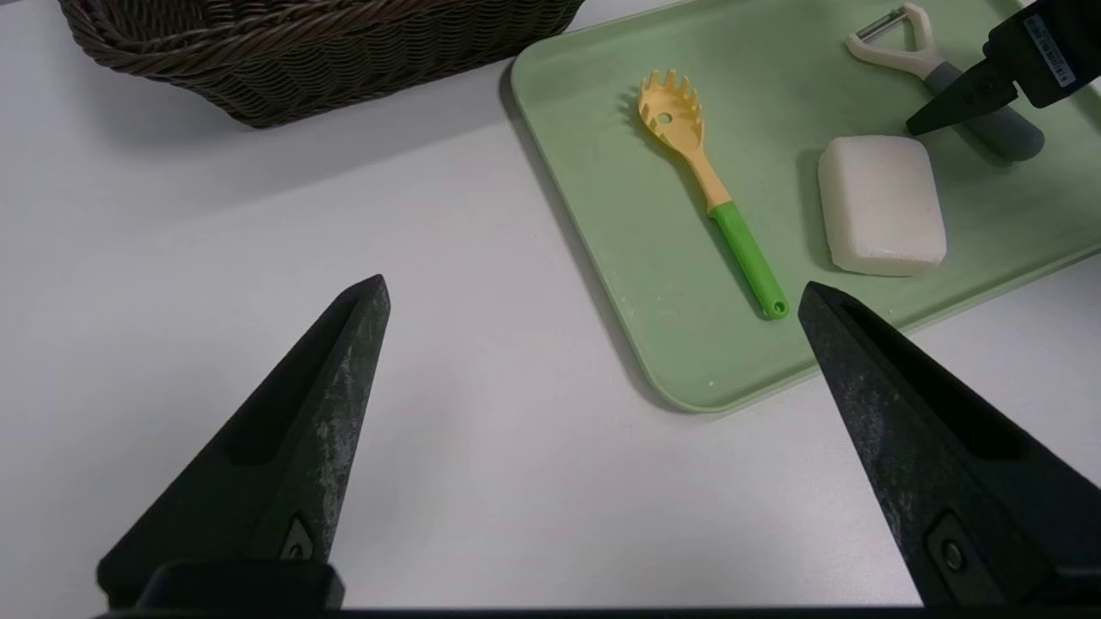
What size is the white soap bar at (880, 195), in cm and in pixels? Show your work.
Actual size ≈ 8.6 cm
Edge pixels: (873, 136), (890, 274)
Size in the image = √((890 − 873)² + (274 − 136)²) = 139 px
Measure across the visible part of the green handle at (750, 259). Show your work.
Actual size ≈ 7.6 cm
Edge pixels: (719, 204), (783, 317)
Size in the image = √((783 − 719)² + (317 − 204)²) = 130 px
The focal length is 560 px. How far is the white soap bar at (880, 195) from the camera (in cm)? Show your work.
Distance = focal length × actual size ÷ size in the image = 560 × 8.6 ÷ 139 = 34.6 cm
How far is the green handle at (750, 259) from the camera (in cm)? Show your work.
Distance = focal length × actual size ÷ size in the image = 560 × 7.6 ÷ 130 = 32.7 cm
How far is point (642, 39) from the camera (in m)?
0.39
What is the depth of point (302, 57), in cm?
28.7
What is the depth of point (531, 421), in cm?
29.9
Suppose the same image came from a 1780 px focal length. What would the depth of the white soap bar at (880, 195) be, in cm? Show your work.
Distance = focal length × actual size ÷ size in the image = 1780 × 8.6 ÷ 139 = 110.1 cm
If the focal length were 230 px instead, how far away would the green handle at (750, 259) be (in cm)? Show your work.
Distance = focal length × actual size ÷ size in the image = 230 × 7.6 ÷ 130 = 13.4 cm
